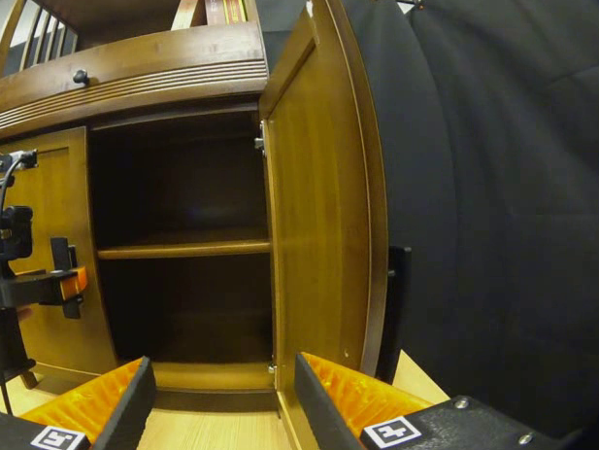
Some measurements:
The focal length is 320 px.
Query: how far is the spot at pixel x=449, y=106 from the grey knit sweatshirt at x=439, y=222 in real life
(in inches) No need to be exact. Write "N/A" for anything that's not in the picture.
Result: N/A
